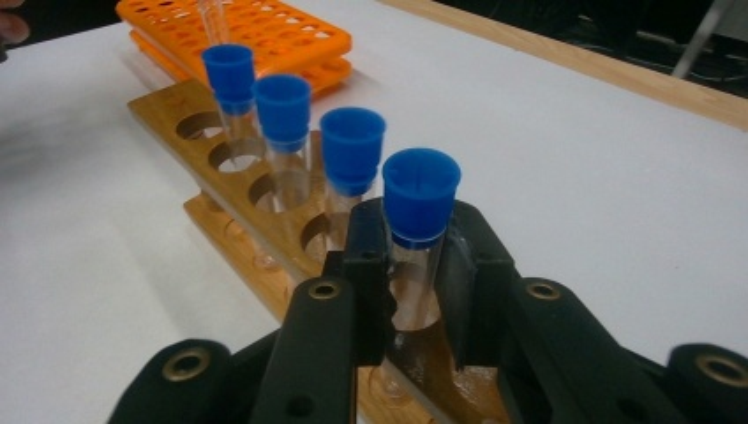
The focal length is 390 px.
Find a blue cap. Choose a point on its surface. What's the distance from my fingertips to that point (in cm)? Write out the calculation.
Where the fingertips would meet: pixel (403, 234), depth ≈ 11.2 cm
Blue cap: pixel (351, 126), depth ≈ 8.2 cm
Forward = object depth − fingertip depth = 8.2 − 11.2 = -3.0 cm
Right of the fingertips ≈ -1.3 cm
Down from the fingertips ≈ -2.5 cm
Total distance = √(forward² + right² + down²) = √((-3.0)² + (-1.3)² + (-2.5)²) = 4.1 cm
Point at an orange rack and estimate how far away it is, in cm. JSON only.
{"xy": [297, 45], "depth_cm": 31.7}
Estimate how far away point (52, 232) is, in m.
0.24
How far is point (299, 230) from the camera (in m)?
0.12
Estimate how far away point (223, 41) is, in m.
0.26
